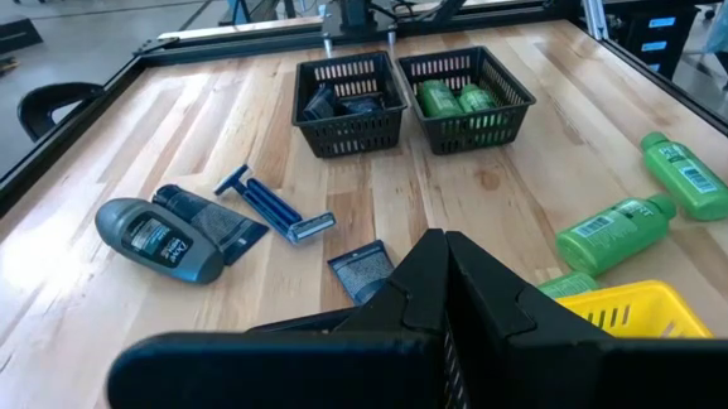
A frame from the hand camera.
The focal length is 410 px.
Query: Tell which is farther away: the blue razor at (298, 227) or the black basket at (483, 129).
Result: the black basket
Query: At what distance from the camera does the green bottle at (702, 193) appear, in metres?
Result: 0.314 m
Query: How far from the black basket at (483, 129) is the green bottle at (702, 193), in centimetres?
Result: 18.7 cm
